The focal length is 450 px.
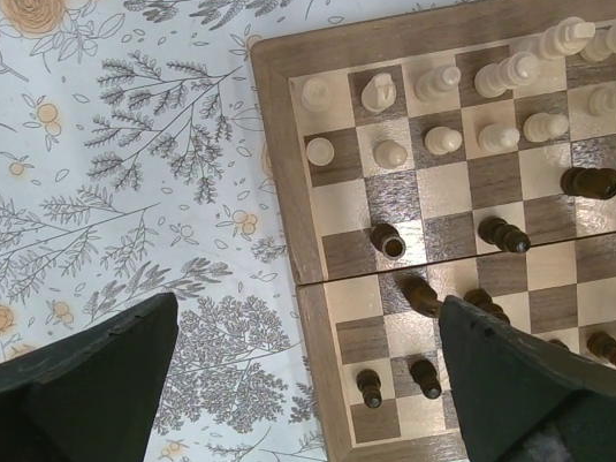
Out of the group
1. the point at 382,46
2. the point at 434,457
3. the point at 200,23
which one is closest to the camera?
the point at 382,46

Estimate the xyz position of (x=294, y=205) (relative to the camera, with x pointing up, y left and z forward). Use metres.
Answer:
(0.015, 0.008, 0.269)

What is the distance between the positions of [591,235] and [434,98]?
0.431 ft

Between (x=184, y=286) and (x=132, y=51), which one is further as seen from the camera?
(x=184, y=286)

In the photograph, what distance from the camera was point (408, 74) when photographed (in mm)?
256

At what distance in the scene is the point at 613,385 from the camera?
7.3 centimetres

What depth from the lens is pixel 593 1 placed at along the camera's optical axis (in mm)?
248

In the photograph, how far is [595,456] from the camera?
0.065 m

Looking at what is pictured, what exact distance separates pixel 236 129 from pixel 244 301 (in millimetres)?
114

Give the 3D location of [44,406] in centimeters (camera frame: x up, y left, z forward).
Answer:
(-3.0, 4.5, 7.5)

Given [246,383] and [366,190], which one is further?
[246,383]

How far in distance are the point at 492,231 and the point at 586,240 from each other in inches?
2.61

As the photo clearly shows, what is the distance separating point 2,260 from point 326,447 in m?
0.255

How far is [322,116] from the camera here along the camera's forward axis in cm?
26.0

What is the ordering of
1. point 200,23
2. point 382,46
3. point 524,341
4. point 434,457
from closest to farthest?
point 524,341 → point 382,46 → point 200,23 → point 434,457

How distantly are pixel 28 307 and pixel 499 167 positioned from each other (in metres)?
0.324

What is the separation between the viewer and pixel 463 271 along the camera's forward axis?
276mm

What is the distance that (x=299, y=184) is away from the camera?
10.53 inches

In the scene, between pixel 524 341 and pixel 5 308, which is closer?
pixel 524 341

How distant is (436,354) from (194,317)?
0.165 meters

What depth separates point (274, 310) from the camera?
309 mm

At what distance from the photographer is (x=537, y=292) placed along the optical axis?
278 mm

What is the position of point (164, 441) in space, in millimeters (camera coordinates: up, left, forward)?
(-157, 108, 329)
